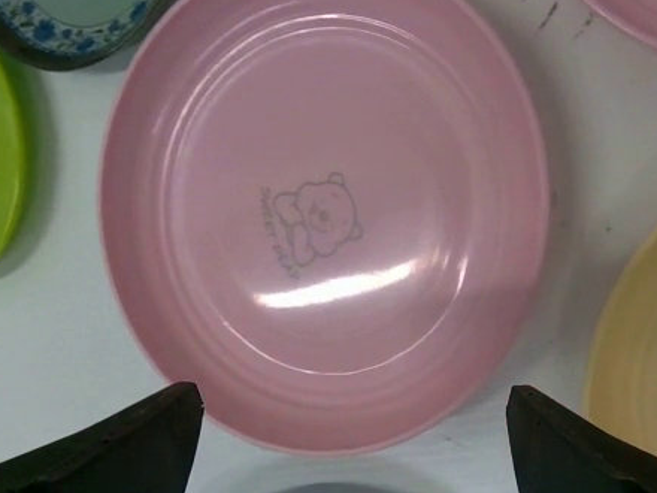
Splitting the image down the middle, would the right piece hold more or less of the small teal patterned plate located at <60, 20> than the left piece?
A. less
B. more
A.
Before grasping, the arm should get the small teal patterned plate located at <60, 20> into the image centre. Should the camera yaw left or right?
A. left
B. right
A.
